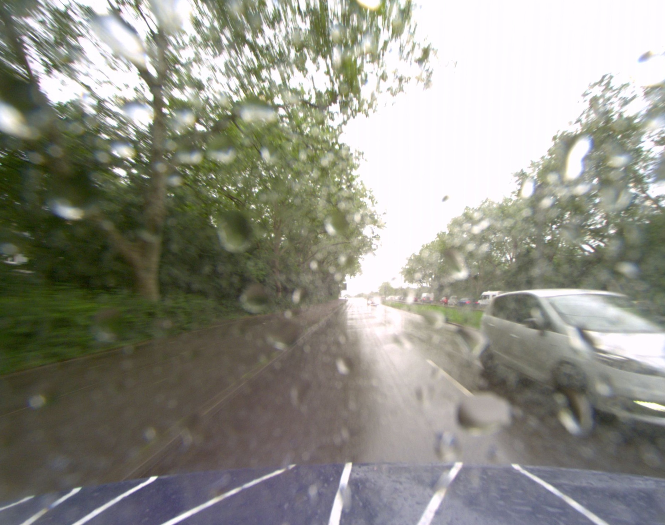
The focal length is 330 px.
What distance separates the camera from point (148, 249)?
10659 mm

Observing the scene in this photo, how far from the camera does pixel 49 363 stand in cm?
682

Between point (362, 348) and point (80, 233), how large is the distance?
1293 centimetres

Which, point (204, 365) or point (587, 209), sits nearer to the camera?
point (204, 365)

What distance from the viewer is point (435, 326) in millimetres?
15916

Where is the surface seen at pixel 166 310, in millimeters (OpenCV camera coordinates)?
(-5645, 1704, 11291)

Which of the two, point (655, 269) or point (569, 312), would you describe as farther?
point (655, 269)

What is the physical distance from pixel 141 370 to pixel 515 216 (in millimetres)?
39980

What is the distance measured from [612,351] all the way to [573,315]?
6.30 ft

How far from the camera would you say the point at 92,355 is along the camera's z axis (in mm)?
7907

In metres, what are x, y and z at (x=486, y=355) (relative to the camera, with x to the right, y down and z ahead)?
(3.09, 1.86, 6.18)

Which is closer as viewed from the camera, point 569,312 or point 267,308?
point 569,312

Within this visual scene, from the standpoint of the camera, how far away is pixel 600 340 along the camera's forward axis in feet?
13.2

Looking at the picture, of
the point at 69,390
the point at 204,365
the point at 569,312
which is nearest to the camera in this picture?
the point at 569,312

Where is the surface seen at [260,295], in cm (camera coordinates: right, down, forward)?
(-520, 248, 2407)

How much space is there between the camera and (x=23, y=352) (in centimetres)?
636

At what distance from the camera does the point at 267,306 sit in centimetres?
2643

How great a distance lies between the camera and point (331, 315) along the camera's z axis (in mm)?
27013

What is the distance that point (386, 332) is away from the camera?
13.6 metres

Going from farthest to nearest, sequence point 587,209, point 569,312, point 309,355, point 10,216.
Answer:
point 587,209 → point 10,216 → point 309,355 → point 569,312

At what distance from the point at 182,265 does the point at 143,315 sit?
24.5 ft

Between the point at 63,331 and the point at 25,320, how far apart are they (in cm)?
79

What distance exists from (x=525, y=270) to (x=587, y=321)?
47176 mm
